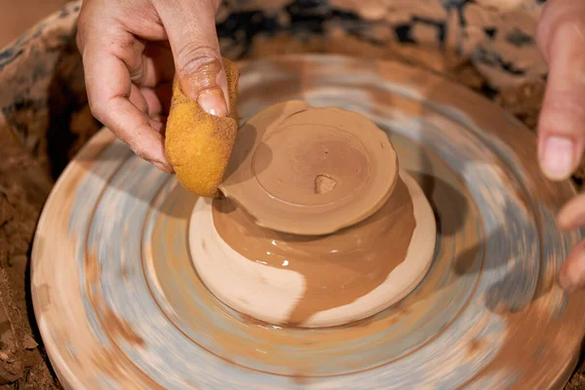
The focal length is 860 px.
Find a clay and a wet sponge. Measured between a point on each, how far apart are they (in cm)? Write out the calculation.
Clay: at (313, 216), depth ≈ 49.4 cm
Wet sponge: at (201, 138), depth ≈ 47.6 cm
Gap in the image plane ≈ 7.6 cm
Depth gap = 49.4 - 47.6 = 1.8 cm
Straight-line distance = √(gap in the image plane² + depth gap²) = √(7.6² + 1.8²) = 7.8 cm
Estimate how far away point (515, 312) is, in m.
0.524
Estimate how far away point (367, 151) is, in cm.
52.1
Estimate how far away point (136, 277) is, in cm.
55.0
